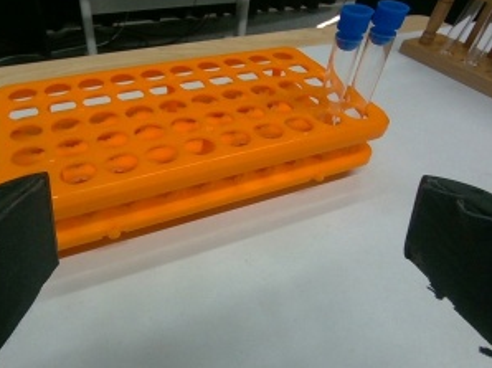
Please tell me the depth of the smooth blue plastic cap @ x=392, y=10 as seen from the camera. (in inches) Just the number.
7.4
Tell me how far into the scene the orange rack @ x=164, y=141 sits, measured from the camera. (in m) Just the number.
0.207
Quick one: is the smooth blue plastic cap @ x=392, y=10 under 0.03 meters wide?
Yep
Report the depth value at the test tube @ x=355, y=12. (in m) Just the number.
0.183
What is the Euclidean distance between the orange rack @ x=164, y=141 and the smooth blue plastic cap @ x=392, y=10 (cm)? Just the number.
14.1
